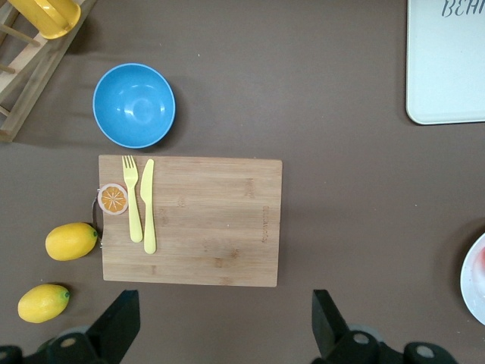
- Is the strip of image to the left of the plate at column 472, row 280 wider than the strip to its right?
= yes
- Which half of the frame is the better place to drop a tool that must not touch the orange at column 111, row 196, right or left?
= right
